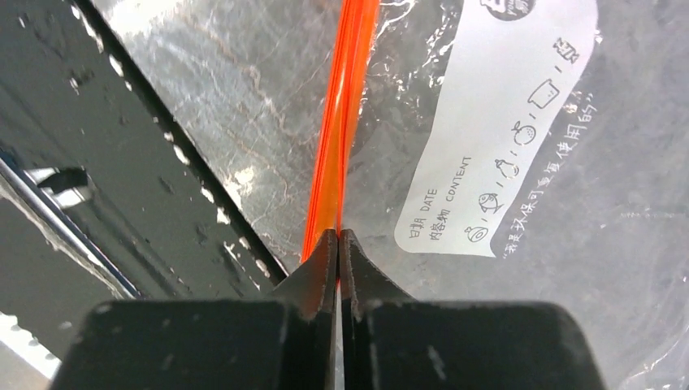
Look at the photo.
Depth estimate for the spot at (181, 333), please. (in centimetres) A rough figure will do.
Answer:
approx. 3 cm
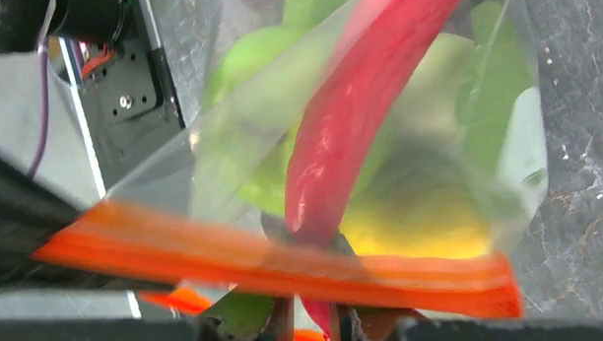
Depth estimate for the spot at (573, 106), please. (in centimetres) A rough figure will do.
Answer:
approx. 26 cm
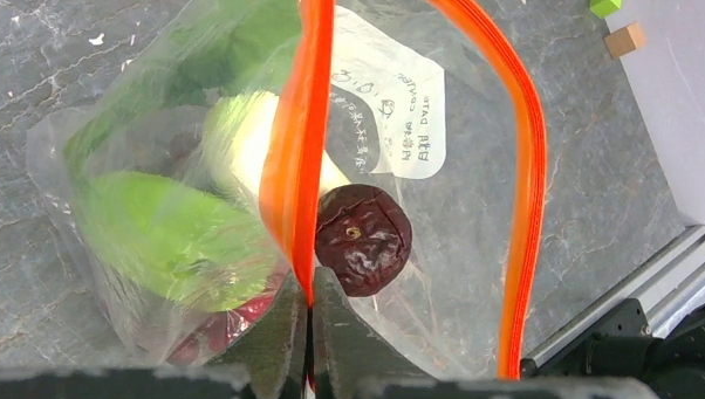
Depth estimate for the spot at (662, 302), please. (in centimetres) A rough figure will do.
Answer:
approx. 60 cm
